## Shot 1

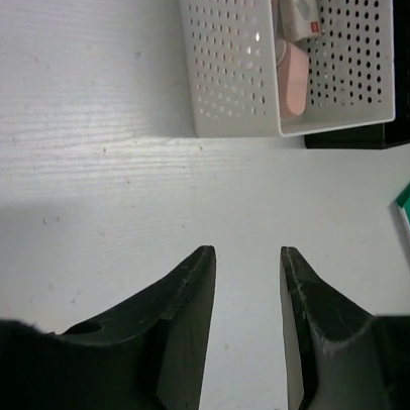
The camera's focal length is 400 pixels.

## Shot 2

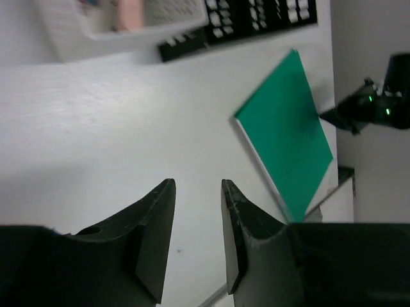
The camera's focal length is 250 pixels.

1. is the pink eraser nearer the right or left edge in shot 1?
Right
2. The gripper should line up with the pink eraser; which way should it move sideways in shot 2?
Left
